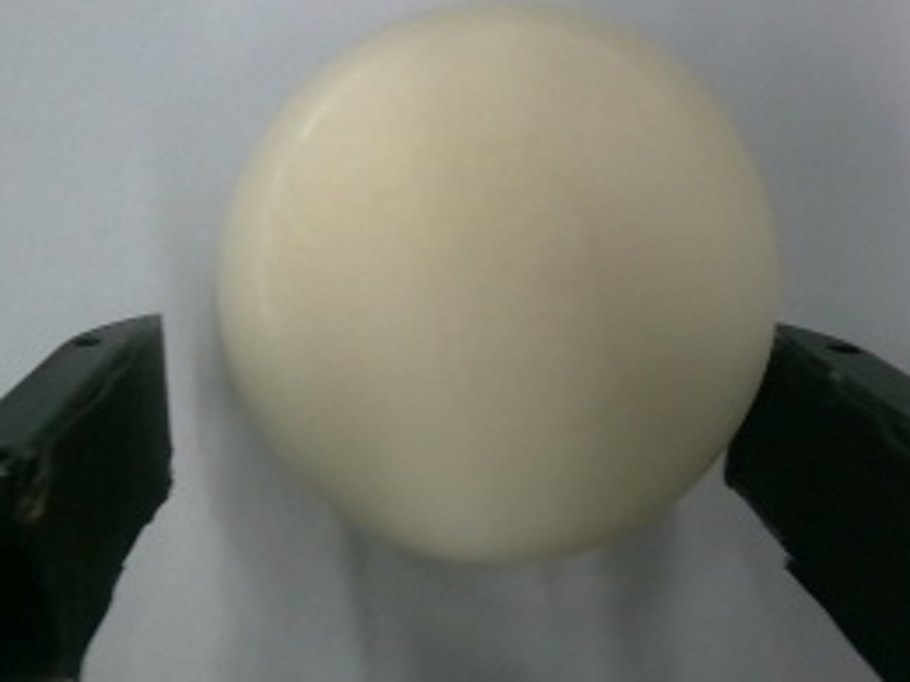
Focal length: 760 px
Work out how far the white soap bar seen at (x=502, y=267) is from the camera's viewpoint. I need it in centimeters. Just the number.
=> 8.2
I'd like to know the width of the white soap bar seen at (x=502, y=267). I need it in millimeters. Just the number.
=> 63
